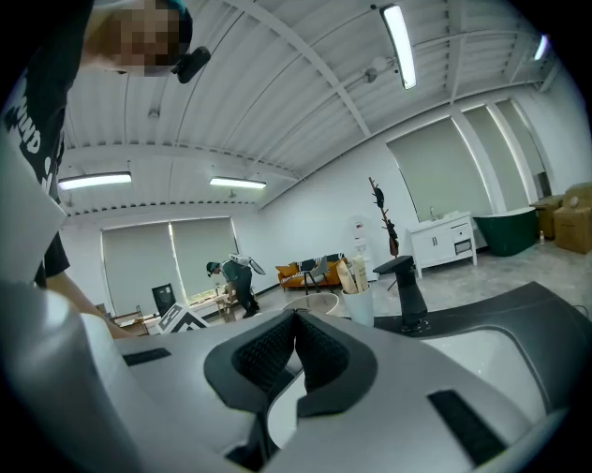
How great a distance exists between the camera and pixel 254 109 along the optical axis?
1418mm

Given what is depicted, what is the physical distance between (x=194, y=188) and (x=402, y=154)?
4.301 meters

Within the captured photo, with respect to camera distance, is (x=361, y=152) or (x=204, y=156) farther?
(x=361, y=152)

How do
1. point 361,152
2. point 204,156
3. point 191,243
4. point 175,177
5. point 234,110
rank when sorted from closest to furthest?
point 234,110, point 204,156, point 175,177, point 361,152, point 191,243

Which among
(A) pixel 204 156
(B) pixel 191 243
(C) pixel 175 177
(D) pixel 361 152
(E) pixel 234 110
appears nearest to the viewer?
(E) pixel 234 110

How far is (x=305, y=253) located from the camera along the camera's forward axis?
3708 millimetres

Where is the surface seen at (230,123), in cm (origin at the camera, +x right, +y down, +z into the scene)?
(-88.5, -153.4, 151.0)

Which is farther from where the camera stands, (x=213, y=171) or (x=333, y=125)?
(x=213, y=171)

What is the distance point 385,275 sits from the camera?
97.44 inches

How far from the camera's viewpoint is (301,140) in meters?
2.288

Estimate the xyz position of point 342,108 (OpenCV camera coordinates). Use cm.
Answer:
(71.8, -200.5, 168.9)

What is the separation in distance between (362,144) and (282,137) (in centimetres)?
172.6

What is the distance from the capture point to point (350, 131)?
2301 millimetres

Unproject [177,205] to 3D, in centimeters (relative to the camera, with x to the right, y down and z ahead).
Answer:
(-294.0, -76.4, 287.0)

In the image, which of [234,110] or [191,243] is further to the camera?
[191,243]

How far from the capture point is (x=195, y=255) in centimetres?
311.5

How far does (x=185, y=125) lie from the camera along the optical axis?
123.9cm

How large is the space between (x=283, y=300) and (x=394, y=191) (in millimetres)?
3219

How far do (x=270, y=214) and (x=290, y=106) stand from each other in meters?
3.139

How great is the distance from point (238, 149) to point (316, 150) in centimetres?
158.0

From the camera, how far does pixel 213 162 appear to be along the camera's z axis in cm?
191.9

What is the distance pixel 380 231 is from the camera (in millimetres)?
2518

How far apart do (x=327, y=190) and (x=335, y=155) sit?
0.814 metres
